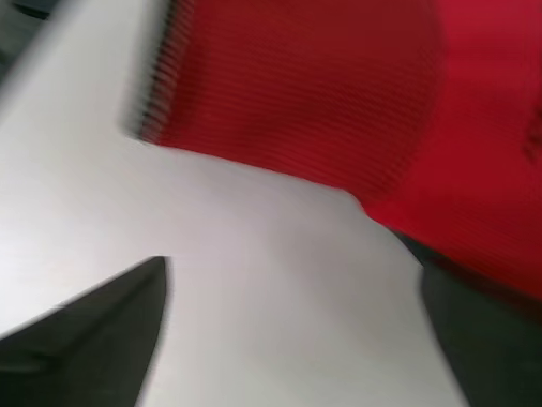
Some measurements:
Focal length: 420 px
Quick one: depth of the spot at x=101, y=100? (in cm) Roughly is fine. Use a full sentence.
From where the picture was taken, the spot at x=101, y=100 is about 18 cm away.

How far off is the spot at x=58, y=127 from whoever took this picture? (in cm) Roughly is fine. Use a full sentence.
Measured from the camera, the spot at x=58, y=127 is 18 cm away.

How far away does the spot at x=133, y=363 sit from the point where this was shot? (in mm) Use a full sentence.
Along the camera's viewing axis, the spot at x=133, y=363 is 83 mm out.

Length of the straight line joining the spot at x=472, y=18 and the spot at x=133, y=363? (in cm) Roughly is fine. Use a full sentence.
A straight line from the spot at x=472, y=18 to the spot at x=133, y=363 would be 12 cm long.

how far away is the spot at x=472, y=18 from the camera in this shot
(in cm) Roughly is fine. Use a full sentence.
Measured from the camera, the spot at x=472, y=18 is 12 cm away.

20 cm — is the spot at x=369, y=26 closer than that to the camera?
yes

